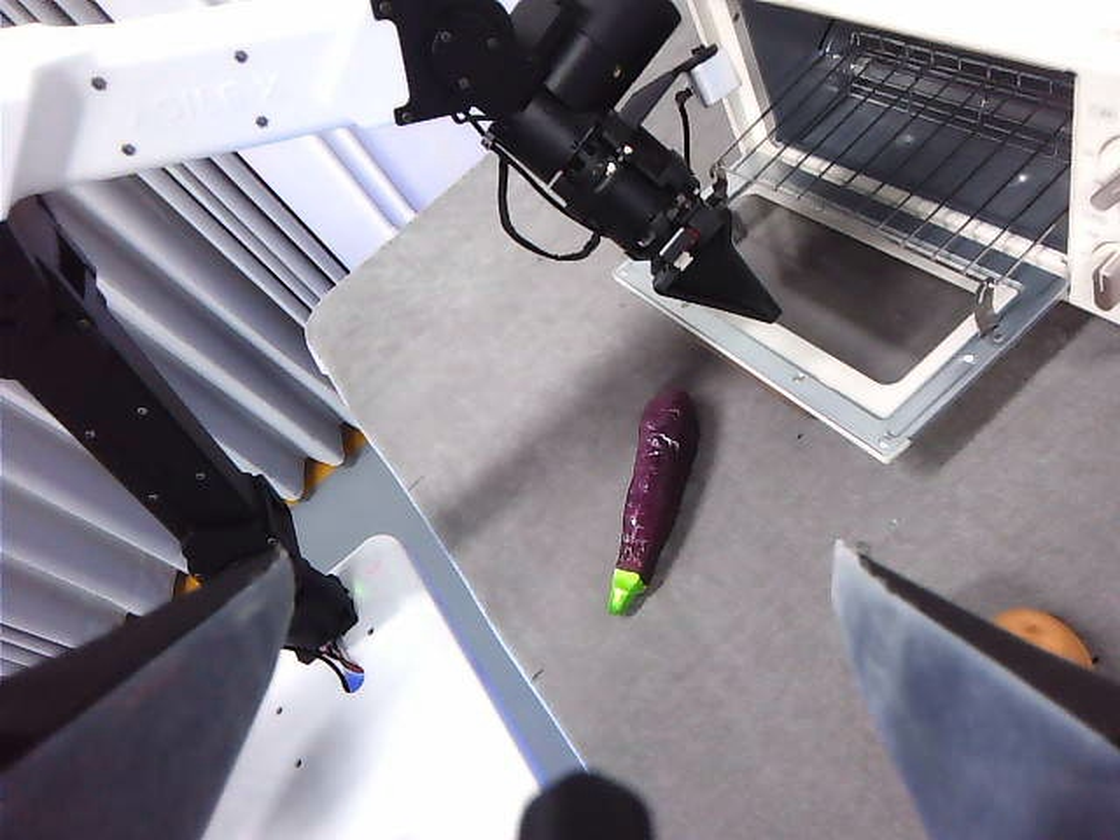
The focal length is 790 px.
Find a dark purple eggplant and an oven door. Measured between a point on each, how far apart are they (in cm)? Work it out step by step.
Dark purple eggplant: pixel (657, 485), depth ≈ 54.8 cm
Oven door: pixel (823, 375), depth ≈ 52.3 cm
Difference across the image ≈ 13.1 cm
Depth difference = 54.8 − 52.3 = 2.5 cm
Straight-line distance = √(difference across the image² + depth difference²) = √(13.1² + 2.5²) = 13.3 cm
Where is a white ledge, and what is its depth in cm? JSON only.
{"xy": [440, 702], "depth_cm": 56.5}
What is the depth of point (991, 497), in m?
0.482
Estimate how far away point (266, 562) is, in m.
0.121
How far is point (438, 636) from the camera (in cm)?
59.6
